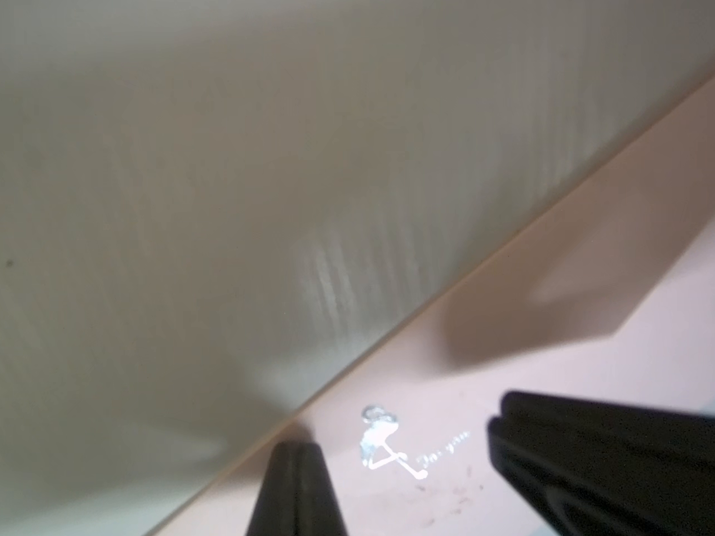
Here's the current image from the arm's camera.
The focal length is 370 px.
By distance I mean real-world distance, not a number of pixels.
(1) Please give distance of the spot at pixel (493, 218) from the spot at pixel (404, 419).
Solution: They're about 56 mm apart.
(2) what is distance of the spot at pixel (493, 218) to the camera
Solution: About 89 mm.
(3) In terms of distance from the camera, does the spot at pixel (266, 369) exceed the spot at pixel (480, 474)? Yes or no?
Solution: no
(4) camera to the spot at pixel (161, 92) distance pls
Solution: I'd estimate 55 mm.
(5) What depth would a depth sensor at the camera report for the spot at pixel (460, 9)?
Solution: Somewhere near 67 mm.
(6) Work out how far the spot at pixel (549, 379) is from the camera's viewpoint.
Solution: Somewhere near 123 mm.
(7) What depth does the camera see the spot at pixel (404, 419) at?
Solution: 109 mm or so.
